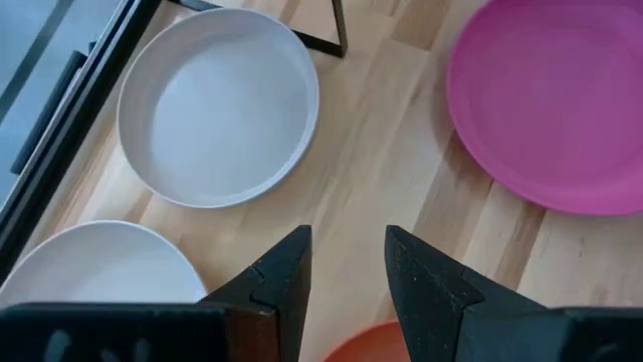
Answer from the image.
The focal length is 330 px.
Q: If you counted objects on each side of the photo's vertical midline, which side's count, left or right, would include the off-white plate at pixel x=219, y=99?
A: Left
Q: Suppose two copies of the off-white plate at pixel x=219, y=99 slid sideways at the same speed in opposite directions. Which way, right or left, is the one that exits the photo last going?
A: Right
